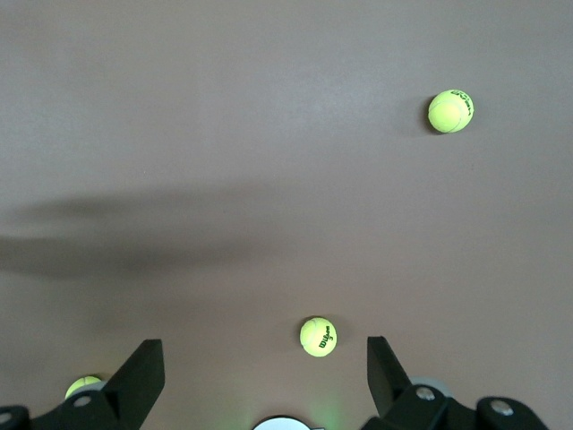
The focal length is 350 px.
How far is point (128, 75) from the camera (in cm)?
55.7
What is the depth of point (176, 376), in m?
0.69
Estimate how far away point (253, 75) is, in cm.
56.0
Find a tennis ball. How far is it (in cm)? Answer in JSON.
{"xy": [450, 111], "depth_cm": 52.6}
